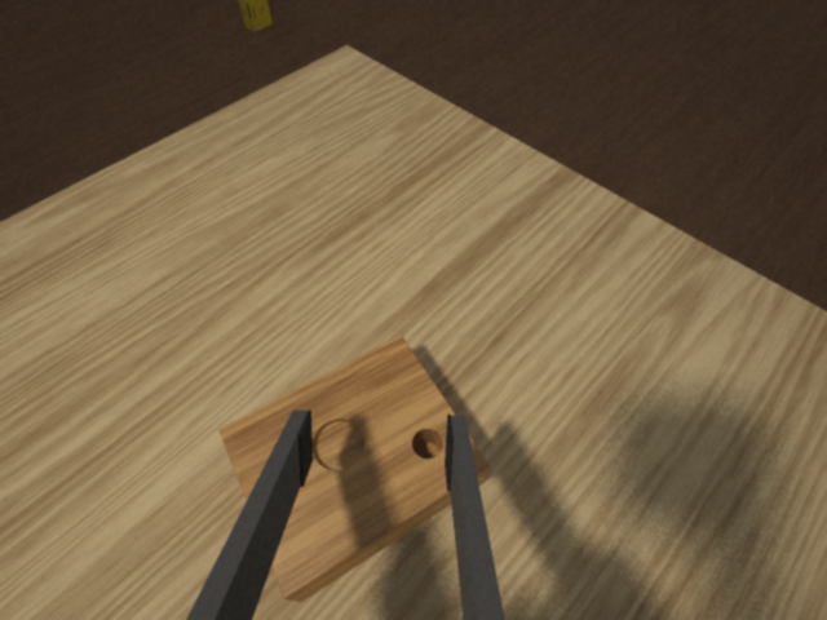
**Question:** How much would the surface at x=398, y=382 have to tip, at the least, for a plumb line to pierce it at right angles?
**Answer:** around 0 deg

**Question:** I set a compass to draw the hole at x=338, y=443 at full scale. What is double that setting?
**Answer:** around 0.8 in

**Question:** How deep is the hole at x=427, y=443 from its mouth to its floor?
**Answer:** around 0.7 in

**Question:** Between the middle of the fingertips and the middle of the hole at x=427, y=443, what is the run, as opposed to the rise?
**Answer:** around 0.7 in

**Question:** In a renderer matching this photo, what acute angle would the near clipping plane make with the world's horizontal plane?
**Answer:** around 33 deg

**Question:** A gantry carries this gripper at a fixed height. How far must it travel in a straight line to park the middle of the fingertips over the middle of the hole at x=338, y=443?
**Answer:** around 0.8 in

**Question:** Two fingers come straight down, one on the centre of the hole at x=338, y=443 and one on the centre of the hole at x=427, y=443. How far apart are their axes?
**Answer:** around 1.4 in

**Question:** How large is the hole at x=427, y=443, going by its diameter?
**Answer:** around 0.5 in

